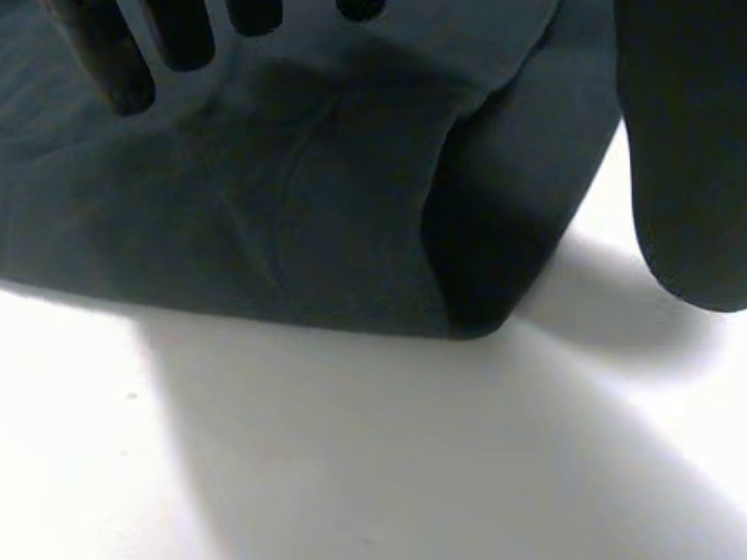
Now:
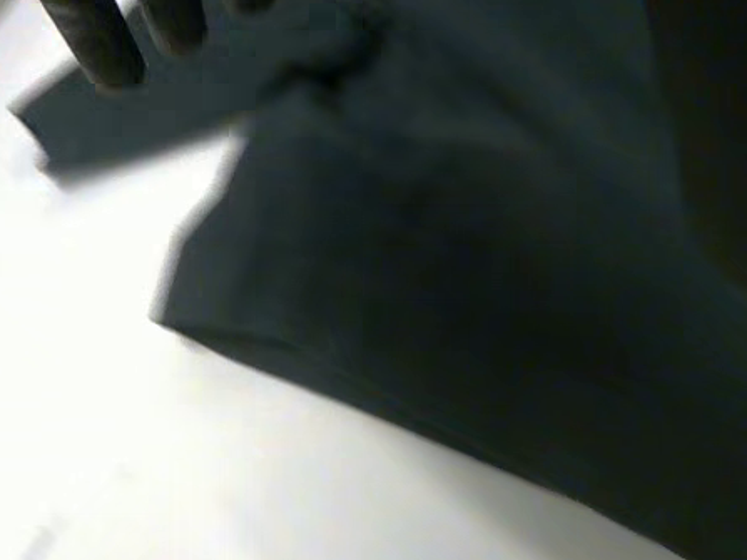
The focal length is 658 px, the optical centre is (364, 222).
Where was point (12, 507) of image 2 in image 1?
out of view
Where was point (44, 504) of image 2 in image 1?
out of view
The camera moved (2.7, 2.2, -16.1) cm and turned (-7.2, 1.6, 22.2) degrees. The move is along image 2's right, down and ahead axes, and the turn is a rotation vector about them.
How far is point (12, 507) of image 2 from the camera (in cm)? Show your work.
In image 1: out of view, so can't triangulate
Depth by eye ≈ 31.5 cm
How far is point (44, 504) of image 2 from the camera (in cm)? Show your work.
In image 1: out of view, so can't triangulate
Depth by eye ≈ 30.5 cm
